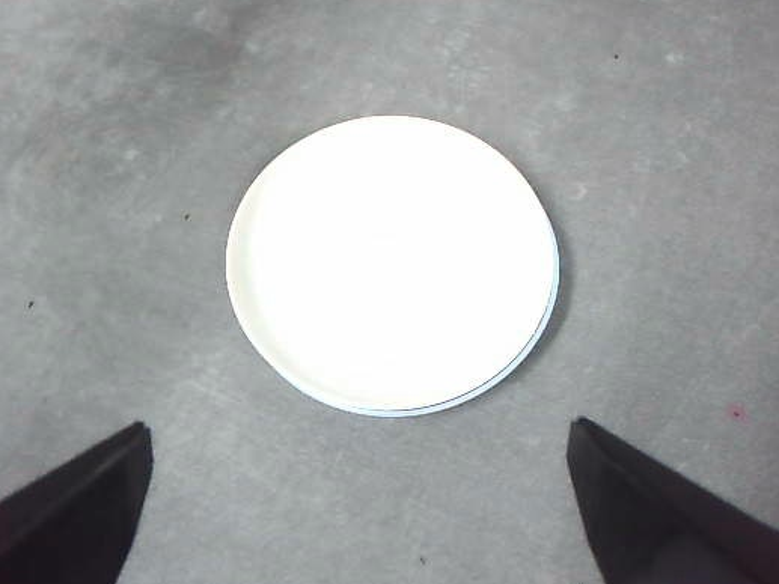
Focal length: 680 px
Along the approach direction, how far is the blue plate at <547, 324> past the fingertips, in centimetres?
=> ~27.8 cm
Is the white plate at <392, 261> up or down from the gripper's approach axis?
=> down
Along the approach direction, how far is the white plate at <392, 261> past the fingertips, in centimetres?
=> ~31.9 cm
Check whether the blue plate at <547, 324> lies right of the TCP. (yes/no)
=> yes
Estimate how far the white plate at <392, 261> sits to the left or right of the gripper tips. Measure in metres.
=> 0.021 m to the right
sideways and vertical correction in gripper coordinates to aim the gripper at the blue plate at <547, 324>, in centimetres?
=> 11.6 cm to the right; 10.6 cm down
